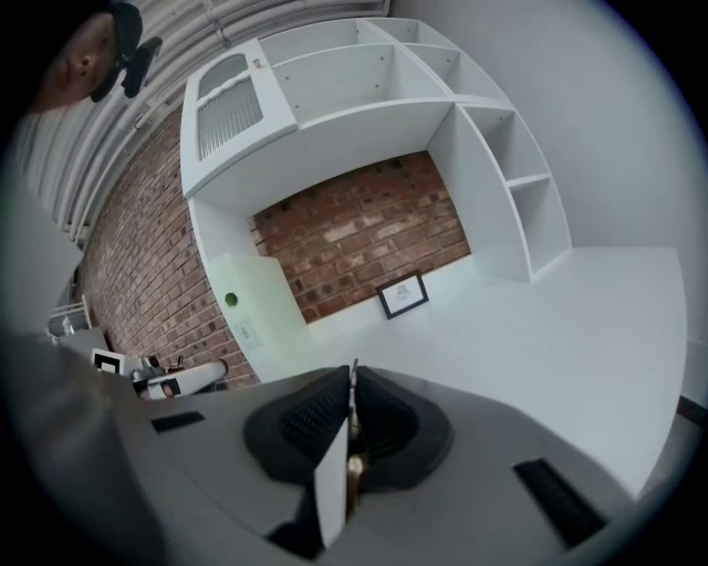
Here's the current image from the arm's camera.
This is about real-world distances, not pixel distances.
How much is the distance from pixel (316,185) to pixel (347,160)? 16.9 cm.
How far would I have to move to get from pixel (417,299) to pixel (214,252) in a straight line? 57.9 cm.
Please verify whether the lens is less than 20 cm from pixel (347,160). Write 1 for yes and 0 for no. 0
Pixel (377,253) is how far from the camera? 60.2 cm.
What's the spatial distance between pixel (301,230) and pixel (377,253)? 29.3 cm.
